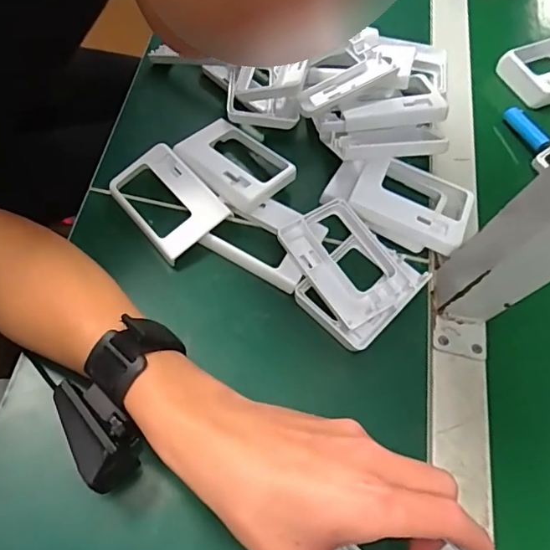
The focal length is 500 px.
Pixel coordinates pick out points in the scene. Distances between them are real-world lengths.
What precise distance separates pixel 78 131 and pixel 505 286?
0.571 meters

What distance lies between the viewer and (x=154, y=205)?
1.389 ft

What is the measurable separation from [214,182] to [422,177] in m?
0.182

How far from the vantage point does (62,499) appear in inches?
12.57

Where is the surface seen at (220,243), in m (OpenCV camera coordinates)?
(-0.047, -0.027, 0.405)

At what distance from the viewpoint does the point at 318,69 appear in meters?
0.488

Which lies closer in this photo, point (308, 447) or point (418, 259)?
point (308, 447)

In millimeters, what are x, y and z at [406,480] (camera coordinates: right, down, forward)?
(58, 96, 261)

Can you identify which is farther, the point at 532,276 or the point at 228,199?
the point at 228,199

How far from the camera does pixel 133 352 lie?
0.909ft

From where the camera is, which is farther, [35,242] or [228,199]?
[228,199]

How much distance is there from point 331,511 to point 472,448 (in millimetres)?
184

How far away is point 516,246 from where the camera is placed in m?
0.340

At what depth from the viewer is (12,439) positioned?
0.330 meters

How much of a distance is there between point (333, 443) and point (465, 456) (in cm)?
16.6

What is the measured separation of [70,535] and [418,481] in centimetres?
21.3

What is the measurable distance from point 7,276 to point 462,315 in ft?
1.106

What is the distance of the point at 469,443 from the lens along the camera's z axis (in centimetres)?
39.4

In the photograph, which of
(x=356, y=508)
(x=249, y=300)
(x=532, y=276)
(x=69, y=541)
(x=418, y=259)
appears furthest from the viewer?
(x=418, y=259)

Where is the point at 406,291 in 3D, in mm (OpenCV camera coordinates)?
(96, 11, 414)

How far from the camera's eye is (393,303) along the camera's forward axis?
0.410m

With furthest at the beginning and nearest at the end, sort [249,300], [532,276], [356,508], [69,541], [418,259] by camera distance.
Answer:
1. [418,259]
2. [249,300]
3. [532,276]
4. [69,541]
5. [356,508]

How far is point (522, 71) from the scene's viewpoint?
22.00 inches
